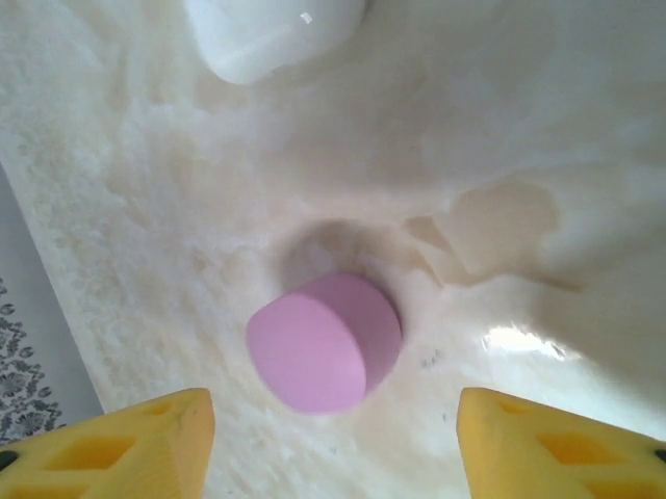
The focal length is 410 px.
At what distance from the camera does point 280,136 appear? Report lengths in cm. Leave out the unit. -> 13.9
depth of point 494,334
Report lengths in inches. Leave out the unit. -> 4.3
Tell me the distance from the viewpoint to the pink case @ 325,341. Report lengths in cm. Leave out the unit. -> 12.0
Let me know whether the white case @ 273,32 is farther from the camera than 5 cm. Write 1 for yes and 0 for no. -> 1
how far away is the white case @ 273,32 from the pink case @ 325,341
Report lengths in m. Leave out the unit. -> 0.084
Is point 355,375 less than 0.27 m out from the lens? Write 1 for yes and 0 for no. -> 1
